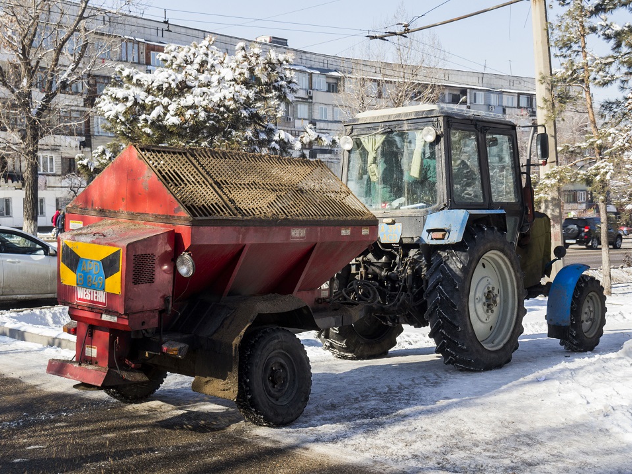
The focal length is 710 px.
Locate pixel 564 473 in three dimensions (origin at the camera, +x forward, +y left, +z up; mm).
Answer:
(4623, -1624, -1544)

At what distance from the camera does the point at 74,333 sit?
5.87 metres

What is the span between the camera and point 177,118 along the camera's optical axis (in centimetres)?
1772

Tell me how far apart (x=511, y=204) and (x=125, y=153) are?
200 inches

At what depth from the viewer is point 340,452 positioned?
5.07 m

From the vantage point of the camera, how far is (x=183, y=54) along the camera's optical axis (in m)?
19.5

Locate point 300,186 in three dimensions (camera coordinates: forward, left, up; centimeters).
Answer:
(651, 14, 46)

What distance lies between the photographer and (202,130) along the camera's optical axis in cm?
1849

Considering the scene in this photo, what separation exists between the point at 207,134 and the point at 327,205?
12.6m

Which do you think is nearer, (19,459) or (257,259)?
(19,459)

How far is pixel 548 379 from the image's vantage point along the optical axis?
7121 mm

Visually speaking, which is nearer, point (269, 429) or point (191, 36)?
point (269, 429)

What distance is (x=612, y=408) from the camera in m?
5.94

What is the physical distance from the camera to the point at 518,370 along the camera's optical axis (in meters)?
7.79

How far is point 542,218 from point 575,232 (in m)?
28.0

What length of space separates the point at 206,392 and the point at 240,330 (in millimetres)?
573

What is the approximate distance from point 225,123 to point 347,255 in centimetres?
1252

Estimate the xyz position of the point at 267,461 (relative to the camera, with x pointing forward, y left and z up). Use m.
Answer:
(4.88, 0.33, -1.53)

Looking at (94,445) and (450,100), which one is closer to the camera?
(94,445)

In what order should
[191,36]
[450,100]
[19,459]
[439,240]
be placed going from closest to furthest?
[19,459]
[439,240]
[191,36]
[450,100]

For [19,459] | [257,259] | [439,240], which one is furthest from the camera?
[439,240]

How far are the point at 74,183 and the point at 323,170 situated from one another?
46.3 meters

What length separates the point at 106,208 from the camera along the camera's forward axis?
5873 millimetres
